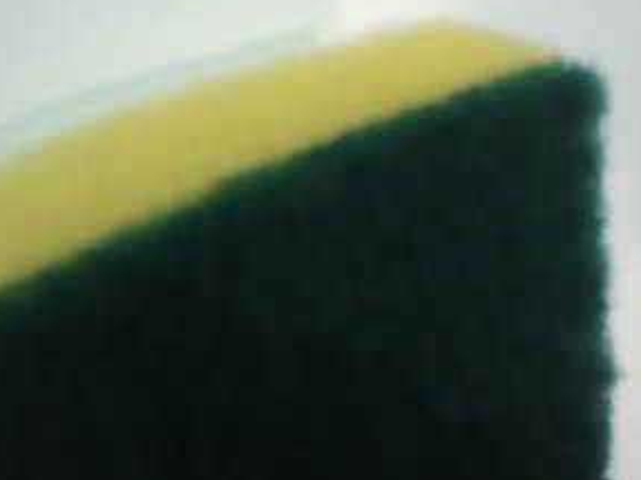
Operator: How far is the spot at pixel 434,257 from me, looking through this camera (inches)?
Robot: 3.8 in.
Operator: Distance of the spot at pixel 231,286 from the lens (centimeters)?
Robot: 9.1 cm.
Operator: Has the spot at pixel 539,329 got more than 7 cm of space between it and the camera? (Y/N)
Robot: Y.
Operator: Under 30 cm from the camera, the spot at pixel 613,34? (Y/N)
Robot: Y.
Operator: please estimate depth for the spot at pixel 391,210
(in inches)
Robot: 3.7 in.
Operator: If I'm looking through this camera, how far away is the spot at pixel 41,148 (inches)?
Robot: 3.7 in.
